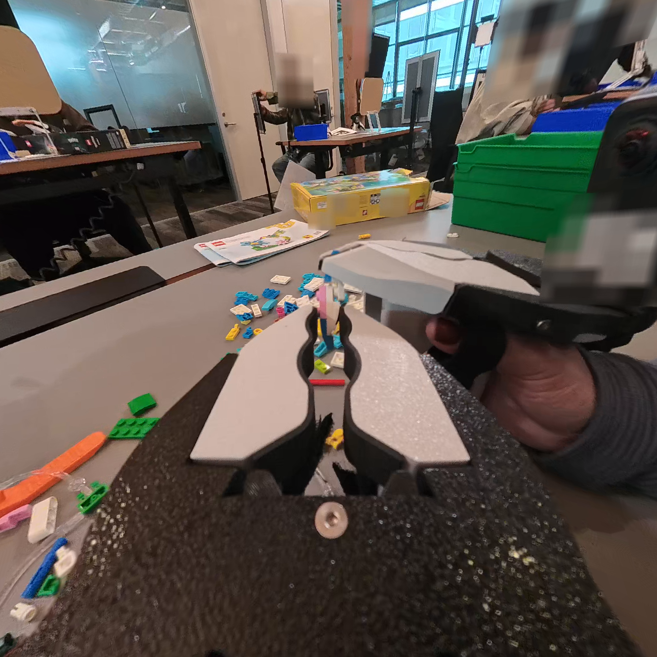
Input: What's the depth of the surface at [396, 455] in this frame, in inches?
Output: 2.5 inches
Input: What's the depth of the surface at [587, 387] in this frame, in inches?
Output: 5.2 inches
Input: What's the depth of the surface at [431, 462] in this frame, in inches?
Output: 2.5 inches
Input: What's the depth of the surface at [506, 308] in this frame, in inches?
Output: 4.2 inches
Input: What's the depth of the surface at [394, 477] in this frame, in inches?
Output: 2.3 inches
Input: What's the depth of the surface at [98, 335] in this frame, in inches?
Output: 12.4 inches
